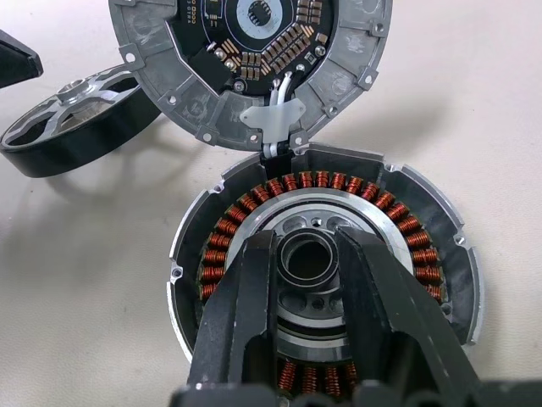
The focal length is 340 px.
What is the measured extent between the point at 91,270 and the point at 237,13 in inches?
4.42

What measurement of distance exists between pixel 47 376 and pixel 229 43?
0.426 feet

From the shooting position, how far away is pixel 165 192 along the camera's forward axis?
0.507ft

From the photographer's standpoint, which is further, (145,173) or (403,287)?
(145,173)

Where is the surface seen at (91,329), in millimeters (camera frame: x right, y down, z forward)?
(-64, 47, 122)

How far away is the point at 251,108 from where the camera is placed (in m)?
0.12

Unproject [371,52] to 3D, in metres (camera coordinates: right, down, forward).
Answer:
(0.037, -0.053, 0.117)

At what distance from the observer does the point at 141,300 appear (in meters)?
0.13

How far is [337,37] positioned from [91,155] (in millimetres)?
105

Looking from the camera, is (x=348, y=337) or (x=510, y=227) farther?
(x=510, y=227)

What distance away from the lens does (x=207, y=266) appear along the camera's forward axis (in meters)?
0.11

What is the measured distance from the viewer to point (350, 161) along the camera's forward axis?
0.12 m

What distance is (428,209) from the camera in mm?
112

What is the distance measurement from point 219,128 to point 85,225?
81 millimetres

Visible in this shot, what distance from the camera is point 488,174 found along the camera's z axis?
14.0 centimetres

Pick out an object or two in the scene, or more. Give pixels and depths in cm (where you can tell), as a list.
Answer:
- rotor (80,123)
- lid (251,67): 11.5 cm
- housing (424,246): 10.7 cm

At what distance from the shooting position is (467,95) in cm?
16.8

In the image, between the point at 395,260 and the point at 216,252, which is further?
the point at 216,252
